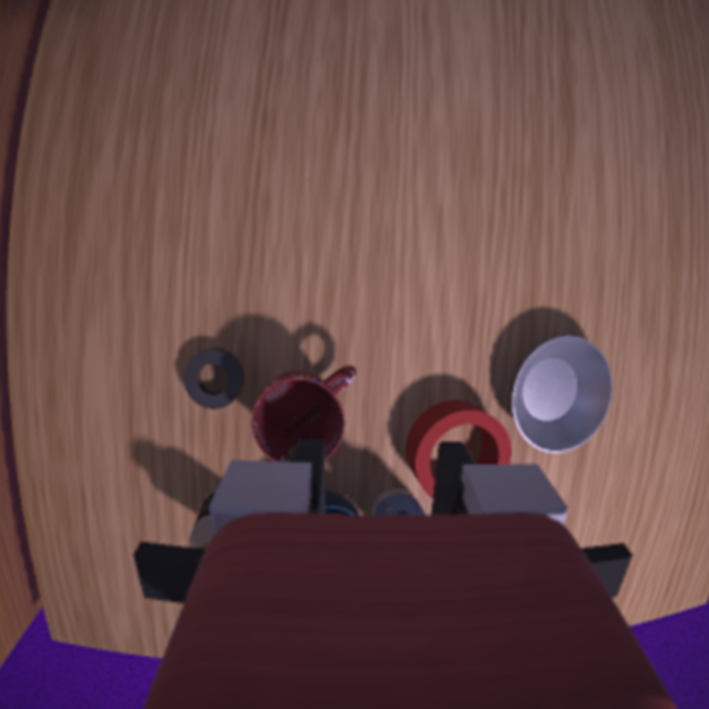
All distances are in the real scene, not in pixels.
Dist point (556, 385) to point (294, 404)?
about 29.6 centimetres
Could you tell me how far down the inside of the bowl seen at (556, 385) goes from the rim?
about 3.4 centimetres
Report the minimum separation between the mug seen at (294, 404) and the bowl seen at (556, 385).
about 16.7 centimetres
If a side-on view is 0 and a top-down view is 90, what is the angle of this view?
about 80°
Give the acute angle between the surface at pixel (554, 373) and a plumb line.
about 90°
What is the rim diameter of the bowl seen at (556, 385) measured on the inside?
about 12.6 centimetres
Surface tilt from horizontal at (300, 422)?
about 0°
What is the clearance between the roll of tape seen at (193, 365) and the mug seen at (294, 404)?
about 2.2 centimetres
